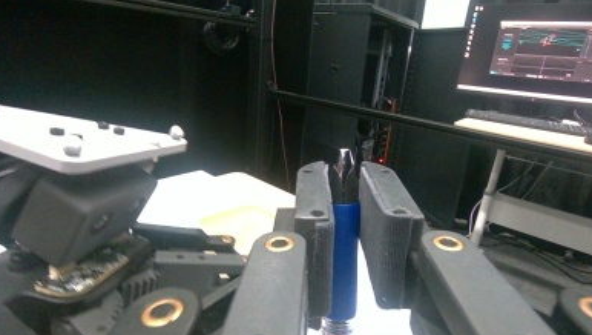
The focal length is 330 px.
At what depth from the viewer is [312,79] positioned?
170.7 centimetres

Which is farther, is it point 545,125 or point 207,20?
point 207,20

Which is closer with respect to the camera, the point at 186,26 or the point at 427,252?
the point at 427,252

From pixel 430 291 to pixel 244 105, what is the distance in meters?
1.74

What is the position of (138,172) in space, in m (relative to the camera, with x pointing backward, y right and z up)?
(-0.145, -0.067, -0.002)

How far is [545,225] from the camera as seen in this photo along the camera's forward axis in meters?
1.43

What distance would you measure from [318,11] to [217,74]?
0.57 m

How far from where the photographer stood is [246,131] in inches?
70.07

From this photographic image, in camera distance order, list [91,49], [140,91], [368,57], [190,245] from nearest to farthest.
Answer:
[190,245] → [91,49] → [140,91] → [368,57]

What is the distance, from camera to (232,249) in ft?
0.61

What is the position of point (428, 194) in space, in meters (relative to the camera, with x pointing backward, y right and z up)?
(-1.890, 0.764, -0.155)

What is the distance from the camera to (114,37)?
120.0 cm

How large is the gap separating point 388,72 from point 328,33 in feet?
2.22

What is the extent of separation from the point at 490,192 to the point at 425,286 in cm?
169.6

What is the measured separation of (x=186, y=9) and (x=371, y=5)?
811 mm

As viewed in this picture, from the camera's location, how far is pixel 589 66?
3.970 ft

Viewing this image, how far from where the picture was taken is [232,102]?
1.68 metres

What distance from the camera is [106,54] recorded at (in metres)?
1.20

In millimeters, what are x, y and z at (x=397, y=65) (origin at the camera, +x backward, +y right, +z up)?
(-2070, 641, 640)

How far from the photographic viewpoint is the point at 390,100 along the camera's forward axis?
83.91 inches

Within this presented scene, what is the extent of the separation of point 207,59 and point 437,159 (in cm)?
129.3

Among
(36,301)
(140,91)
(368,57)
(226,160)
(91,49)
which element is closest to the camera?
(36,301)

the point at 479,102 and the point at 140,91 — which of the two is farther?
the point at 479,102
